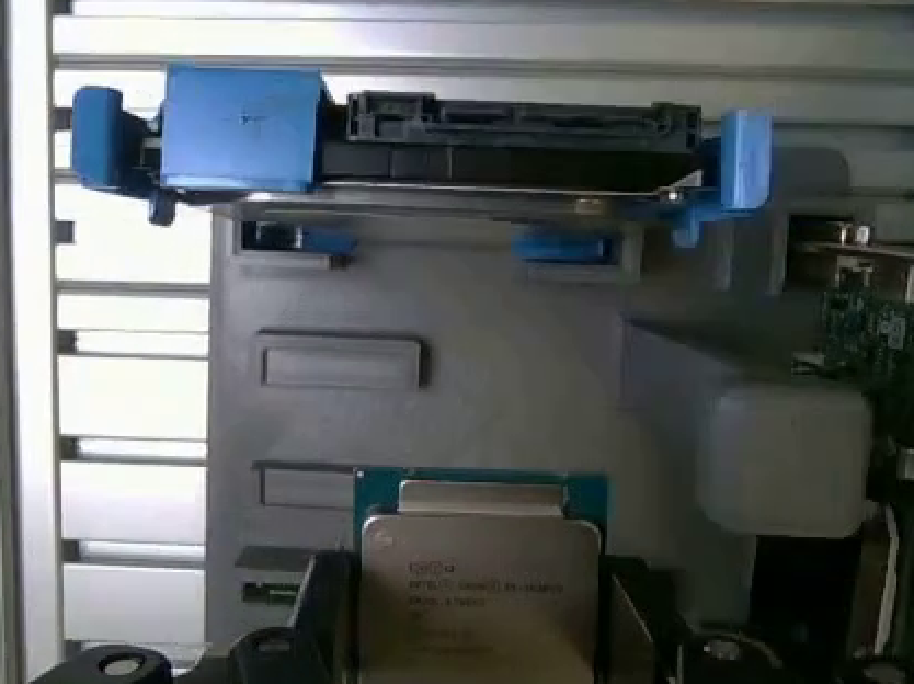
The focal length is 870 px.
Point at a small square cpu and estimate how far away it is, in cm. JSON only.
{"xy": [481, 562], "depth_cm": 13.5}
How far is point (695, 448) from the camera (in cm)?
17.5
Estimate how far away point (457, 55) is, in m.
0.30
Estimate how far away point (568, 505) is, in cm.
14.2
